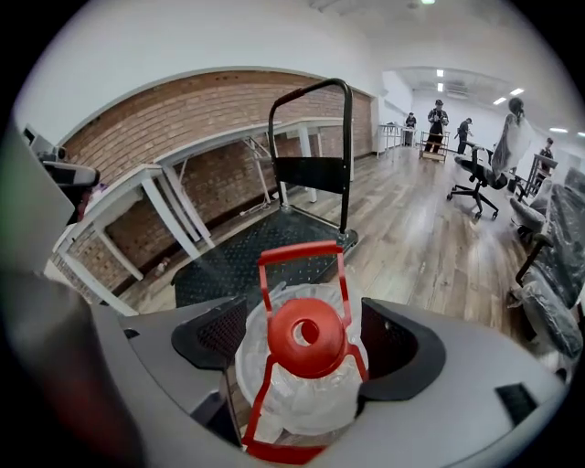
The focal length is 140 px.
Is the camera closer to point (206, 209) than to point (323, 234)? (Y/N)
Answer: N
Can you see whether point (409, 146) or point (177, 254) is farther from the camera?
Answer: point (409, 146)
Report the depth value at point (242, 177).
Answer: 131.9cm
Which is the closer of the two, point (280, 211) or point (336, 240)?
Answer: point (336, 240)
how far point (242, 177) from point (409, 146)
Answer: 613.2cm
